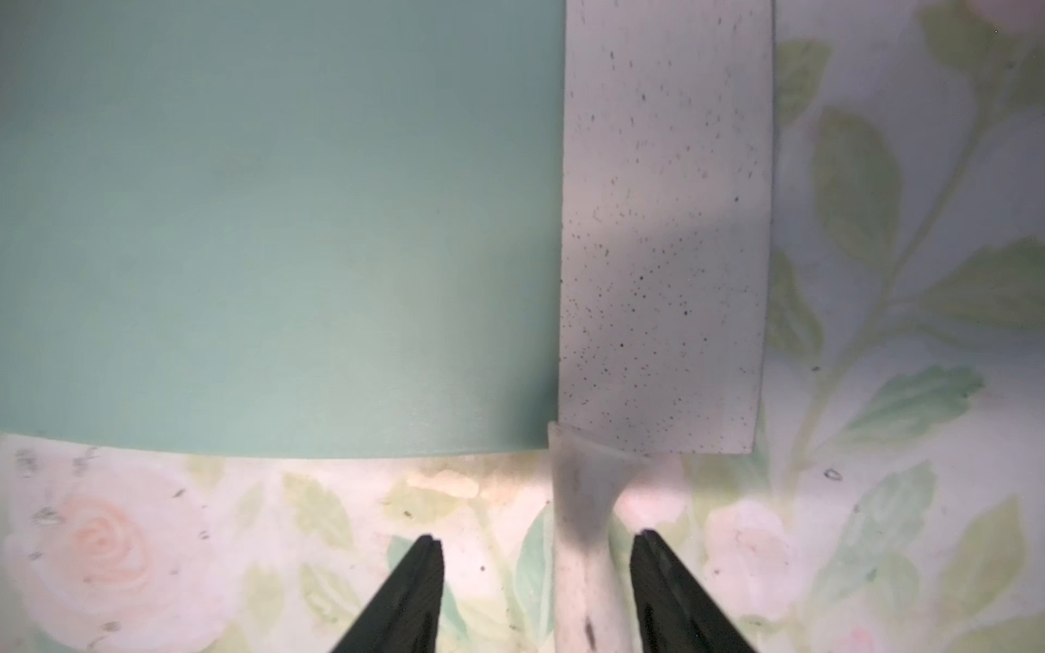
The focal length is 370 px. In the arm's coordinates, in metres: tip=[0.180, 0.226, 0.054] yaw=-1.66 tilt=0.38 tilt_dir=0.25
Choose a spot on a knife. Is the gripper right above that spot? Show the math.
Knife: at (667, 225)
Where the gripper would land: (551, 471)
Error right in the picture ≈ 0.038 m
Error up in the picture ≈ 0.081 m
Picture right, in the arm's axes = (cos(yaw), sin(yaw)) = (cos(-1.66), sin(-1.66)) = (-0.089, -0.996)
Picture up, in the arm's axes = (-sin(yaw), cos(yaw)) = (0.996, -0.089)
Move = error right · picture right + error up · picture up = 0.038 · (-0.089, -0.996) + 0.081 · (0.996, -0.089) = (0.077, -0.045) m
New position = tip + move = (0.180, 0.226) + (0.077, -0.045) = (0.257, 0.181) m
Length of the move = √(0.077² + (-0.045)²) = 0.089 m
Lined up (within 0.02 m)? 0.089 ≥ 0.02, so no
